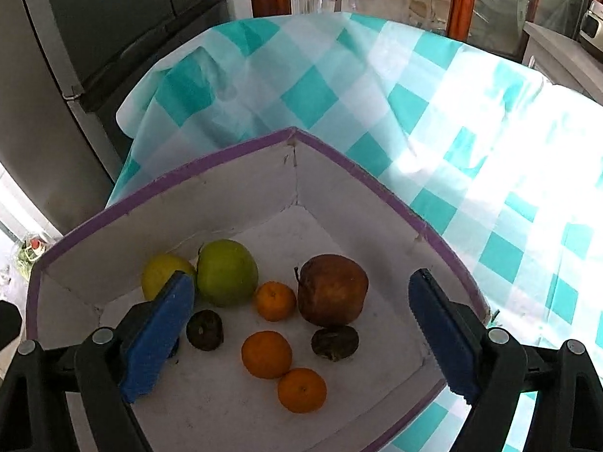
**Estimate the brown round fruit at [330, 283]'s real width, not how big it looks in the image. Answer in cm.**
6.0

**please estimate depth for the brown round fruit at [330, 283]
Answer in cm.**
24.1

